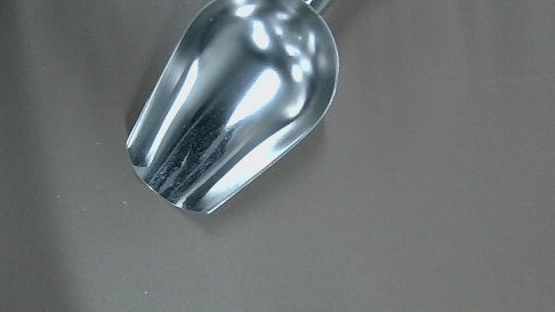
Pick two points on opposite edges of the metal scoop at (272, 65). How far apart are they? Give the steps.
True span ≈ 9.5 cm
Opposite edges: (195, 20), (330, 100)
Span in the image = sqrt((330 - 195)^2 + (100 - 20)^2) = 157 px
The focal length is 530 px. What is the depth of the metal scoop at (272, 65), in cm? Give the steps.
Depth = focal length * true span / span in the image = 530 * 9.5 / 157 = 32.1 cm
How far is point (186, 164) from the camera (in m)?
0.34
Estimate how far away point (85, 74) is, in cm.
34.2
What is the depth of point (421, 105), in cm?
35.9
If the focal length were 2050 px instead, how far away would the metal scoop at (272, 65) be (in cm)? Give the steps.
Depth = focal length * true span / span in the image = 2050 * 9.5 / 157 = 124.0 cm
